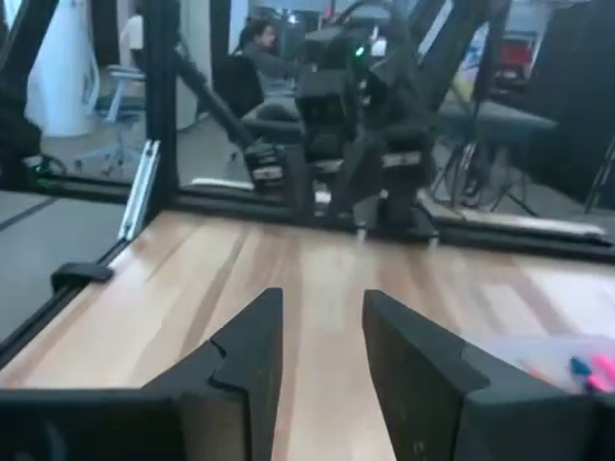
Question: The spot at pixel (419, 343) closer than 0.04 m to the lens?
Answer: No

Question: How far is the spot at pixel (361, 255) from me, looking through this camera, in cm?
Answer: 57.9 cm.

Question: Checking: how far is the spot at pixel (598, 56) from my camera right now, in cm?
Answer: The depth is 353.8 cm.

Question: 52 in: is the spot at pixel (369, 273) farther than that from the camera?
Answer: No

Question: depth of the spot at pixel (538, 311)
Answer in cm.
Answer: 49.4 cm.

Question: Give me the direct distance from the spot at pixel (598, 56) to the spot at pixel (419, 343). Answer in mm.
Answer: Around 4444 mm.

